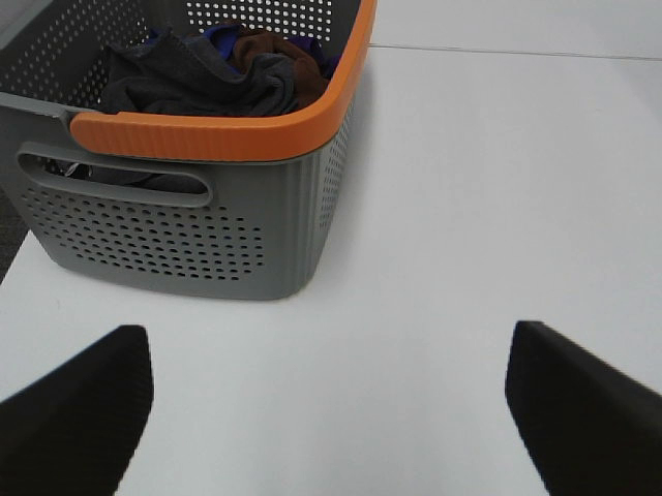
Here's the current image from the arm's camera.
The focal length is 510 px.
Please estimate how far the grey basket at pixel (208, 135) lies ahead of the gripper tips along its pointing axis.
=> Roughly 16.9 centimeters.
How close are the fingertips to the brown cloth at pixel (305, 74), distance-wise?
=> Roughly 40.6 centimeters.
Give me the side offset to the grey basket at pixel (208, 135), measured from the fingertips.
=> Left 6.1 centimeters.
